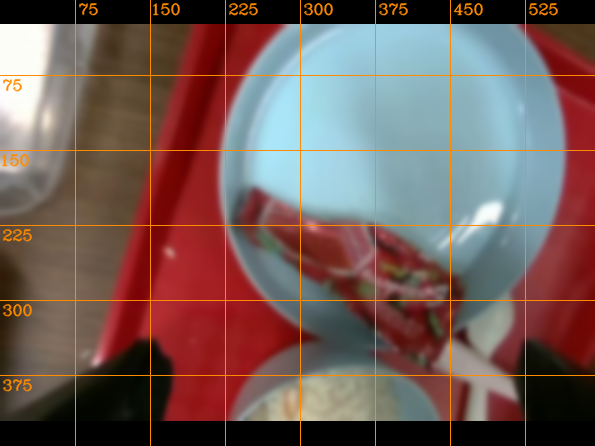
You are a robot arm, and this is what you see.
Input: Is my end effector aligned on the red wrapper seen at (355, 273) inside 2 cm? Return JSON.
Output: {"answer": false}
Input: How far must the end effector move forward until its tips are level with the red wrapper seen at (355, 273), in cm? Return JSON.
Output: {"answer_cm": 10.0}
